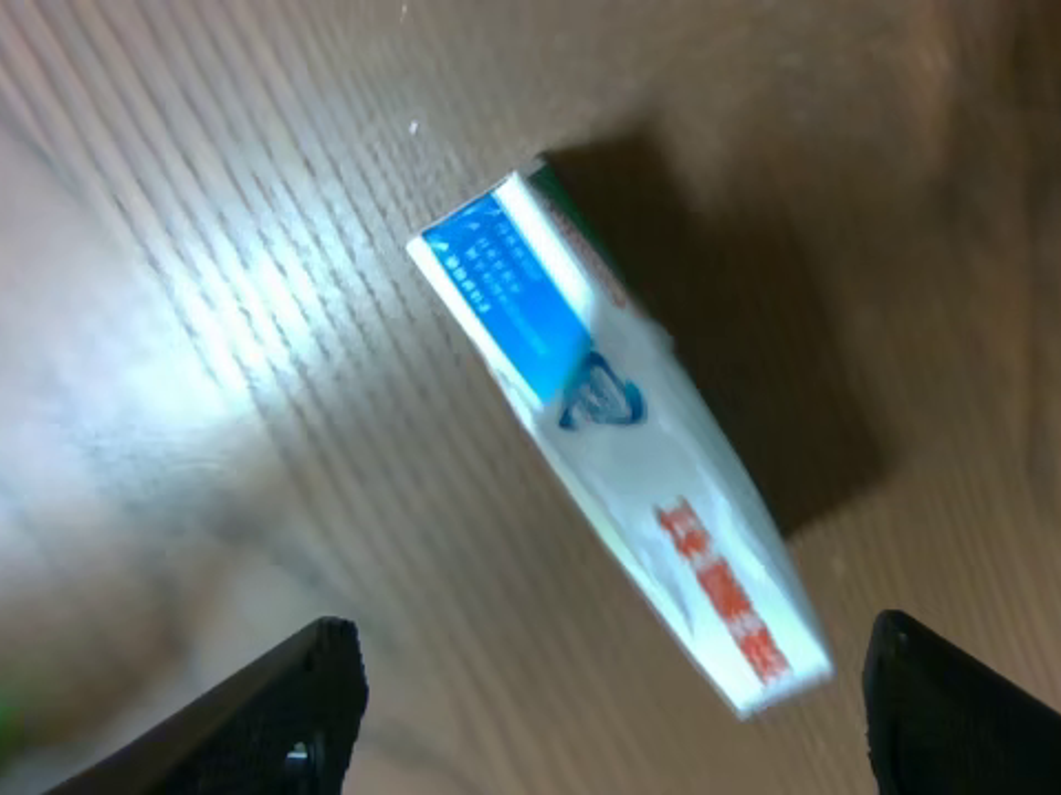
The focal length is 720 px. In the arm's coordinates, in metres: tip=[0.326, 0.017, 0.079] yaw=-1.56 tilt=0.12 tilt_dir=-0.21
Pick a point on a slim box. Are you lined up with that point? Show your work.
Slim box: pixel (602, 396)
Going straight down, the gripper lands at: (583, 499)
Gap right in the image ~ 0.003 m
Gap up in the image ~ 0.021 m
Image right, in the arm's axes = (cos(yaw), sin(yaw)) = (cos(-1.56), sin(-1.56)) = (0.011, -1.000)
Image up, in the arm's axes = (-sin(yaw), cos(yaw)) = (1.000, 0.011)
Move = gap right * image right + gap up * image up = 0.003 * (0.011, -1.000) + 0.021 * (1.000, 0.011) = (0.021, -0.003) m
Target = tip + move = (0.326, 0.017) + (0.021, -0.003) = (0.347, 0.014) m
Length of the move = sqrt(0.021**2 + (-0.003)**2) = 0.021 m
Lined up (within 0.02 m)? 0.021 >= 0.02, so no
